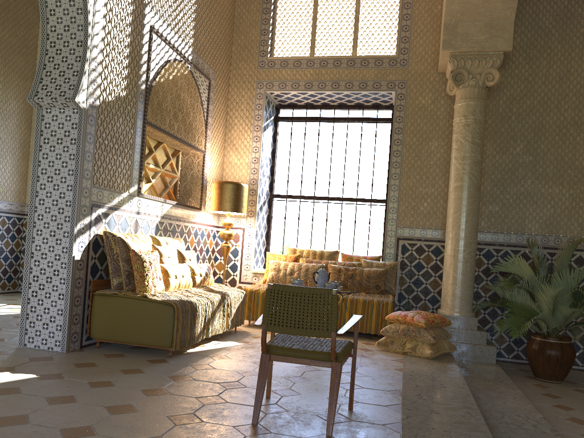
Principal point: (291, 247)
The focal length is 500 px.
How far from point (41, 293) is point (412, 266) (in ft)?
22.5

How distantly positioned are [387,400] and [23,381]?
371 centimetres

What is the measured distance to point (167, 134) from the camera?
861 cm

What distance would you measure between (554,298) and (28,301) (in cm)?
764

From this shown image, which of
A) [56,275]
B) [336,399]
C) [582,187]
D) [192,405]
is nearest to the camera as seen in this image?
[336,399]

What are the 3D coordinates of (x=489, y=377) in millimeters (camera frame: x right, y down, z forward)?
(2990, 1968, 7641)

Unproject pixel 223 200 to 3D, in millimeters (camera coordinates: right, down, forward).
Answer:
(-1357, -931, 10054)

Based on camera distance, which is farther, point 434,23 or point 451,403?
point 434,23

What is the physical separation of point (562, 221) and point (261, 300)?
599 centimetres

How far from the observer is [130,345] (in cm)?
711

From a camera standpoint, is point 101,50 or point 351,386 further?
point 101,50

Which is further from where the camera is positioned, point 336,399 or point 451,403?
point 451,403

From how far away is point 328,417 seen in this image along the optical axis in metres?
4.21

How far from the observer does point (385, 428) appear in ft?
14.6

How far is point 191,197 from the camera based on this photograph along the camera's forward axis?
10020mm

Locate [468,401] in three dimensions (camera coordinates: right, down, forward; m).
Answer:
(1.94, 1.69, 5.54)

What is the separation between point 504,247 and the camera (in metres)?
9.94

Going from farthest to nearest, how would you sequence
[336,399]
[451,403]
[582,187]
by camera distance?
[582,187] > [451,403] > [336,399]

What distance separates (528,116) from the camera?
32.5ft

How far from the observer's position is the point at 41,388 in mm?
4871

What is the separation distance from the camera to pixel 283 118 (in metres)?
12.0

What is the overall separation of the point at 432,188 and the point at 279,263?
347 cm

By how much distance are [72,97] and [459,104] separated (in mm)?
6683
